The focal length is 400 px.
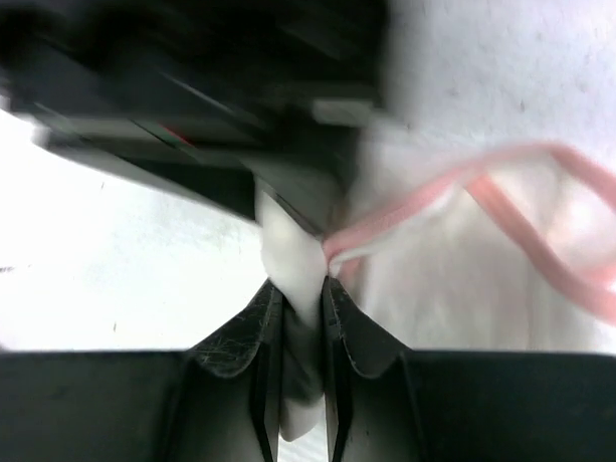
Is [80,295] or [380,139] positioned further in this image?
[80,295]

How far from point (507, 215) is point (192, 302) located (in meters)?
0.132

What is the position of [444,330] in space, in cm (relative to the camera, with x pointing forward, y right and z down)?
(14.6, 5.0, 3.7)

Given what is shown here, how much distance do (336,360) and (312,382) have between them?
0.055 m

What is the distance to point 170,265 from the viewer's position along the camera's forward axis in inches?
7.00

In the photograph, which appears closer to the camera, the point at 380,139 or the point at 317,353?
the point at 317,353

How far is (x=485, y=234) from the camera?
0.142 meters

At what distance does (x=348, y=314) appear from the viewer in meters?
0.103

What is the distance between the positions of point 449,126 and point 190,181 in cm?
9.5

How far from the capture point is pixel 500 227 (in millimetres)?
141

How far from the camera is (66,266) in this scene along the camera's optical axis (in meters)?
0.194

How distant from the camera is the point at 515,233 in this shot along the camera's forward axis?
139 mm

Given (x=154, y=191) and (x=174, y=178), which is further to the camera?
(x=154, y=191)

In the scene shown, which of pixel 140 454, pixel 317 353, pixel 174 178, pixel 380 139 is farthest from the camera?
pixel 380 139

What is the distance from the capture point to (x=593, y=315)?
0.133 meters

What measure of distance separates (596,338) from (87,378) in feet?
0.509

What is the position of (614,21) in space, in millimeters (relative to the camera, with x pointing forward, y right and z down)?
(131, 102, -70)

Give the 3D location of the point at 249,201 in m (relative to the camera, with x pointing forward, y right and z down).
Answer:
(0.141, -0.021, -0.011)

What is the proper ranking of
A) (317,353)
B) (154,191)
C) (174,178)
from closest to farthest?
(174,178), (317,353), (154,191)

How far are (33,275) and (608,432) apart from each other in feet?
0.775

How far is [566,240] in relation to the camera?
136 mm

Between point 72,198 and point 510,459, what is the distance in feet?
0.696

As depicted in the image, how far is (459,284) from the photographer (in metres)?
0.144
